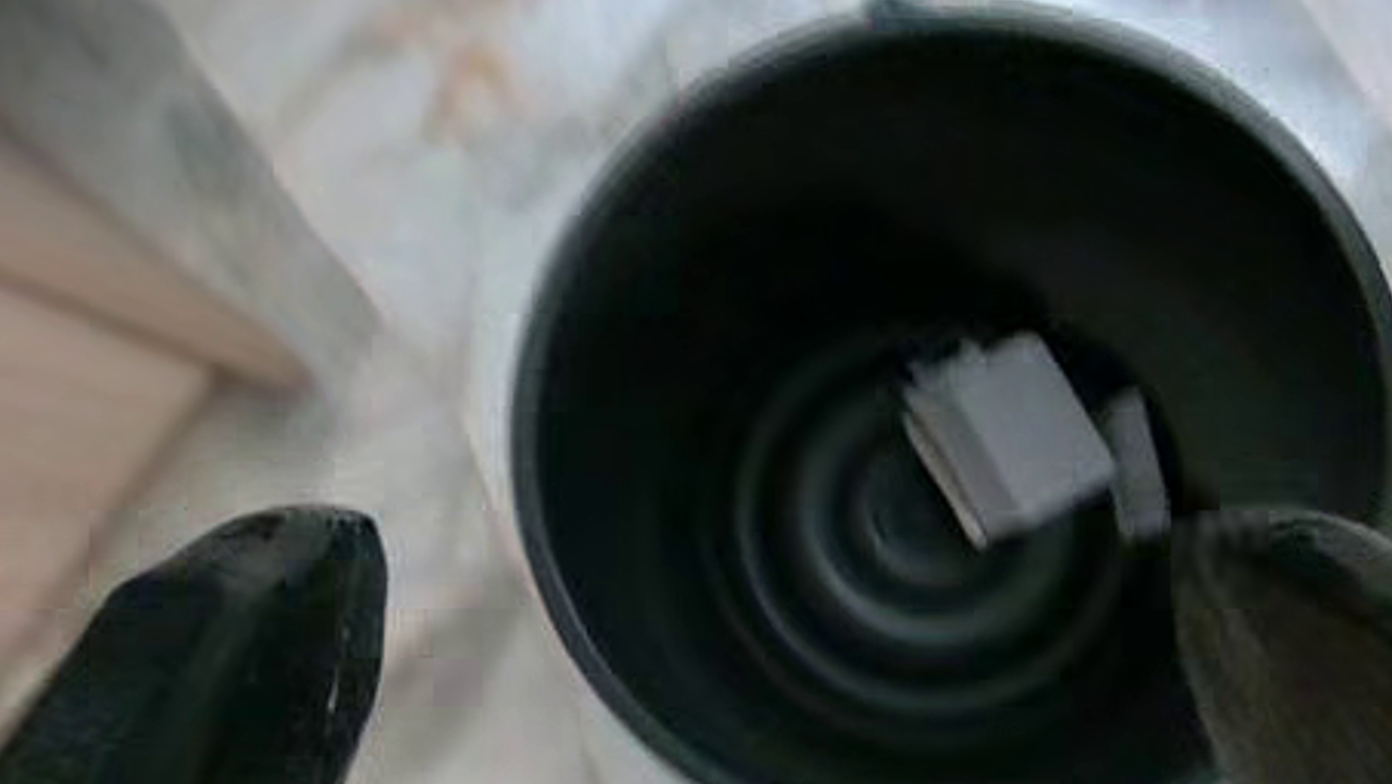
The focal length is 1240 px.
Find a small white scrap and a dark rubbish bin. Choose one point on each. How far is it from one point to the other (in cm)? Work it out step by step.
Small white scrap: pixel (1003, 431), depth ≈ 66.5 cm
Dark rubbish bin: pixel (818, 545), depth ≈ 69.2 cm
Difference in the image plane ≈ 11.5 cm
Depth difference = 69.2 − 66.5 = 2.7 cm
Straight-line distance = √(difference in the image plane² + depth difference²) = √(11.5² + 2.7²) = 11.8 cm
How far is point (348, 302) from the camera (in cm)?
79.3
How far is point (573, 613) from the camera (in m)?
0.439
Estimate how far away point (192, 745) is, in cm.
6.4
